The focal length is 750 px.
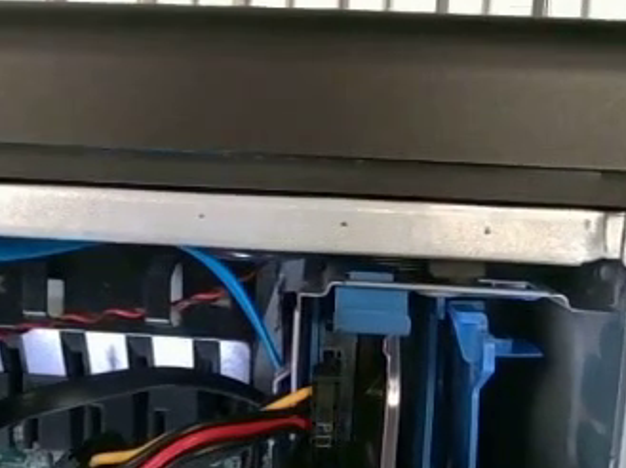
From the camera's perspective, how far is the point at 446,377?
0.677 ft

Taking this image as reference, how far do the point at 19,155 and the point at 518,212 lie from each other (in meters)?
0.10

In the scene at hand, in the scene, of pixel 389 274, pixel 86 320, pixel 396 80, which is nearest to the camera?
pixel 396 80

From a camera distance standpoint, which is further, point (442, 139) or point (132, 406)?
point (132, 406)

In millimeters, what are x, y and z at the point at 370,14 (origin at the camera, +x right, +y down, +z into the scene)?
(11, -44, 153)

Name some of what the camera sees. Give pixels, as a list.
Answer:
- disk [398, 385]

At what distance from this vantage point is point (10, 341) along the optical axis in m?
0.23

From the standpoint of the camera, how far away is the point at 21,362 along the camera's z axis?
229 mm

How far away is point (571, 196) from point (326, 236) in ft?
0.16

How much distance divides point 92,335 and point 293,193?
4.10 inches

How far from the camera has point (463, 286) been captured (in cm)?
16.5

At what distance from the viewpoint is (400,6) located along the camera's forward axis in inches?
12.64

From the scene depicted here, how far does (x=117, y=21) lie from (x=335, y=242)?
62 millimetres

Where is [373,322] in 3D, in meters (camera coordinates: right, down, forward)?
(0.013, 0.019, 0.164)

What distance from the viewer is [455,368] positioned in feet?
0.66

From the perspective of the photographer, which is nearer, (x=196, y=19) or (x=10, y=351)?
(x=196, y=19)

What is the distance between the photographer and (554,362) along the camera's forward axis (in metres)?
0.20

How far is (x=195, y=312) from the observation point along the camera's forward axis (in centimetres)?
21.8
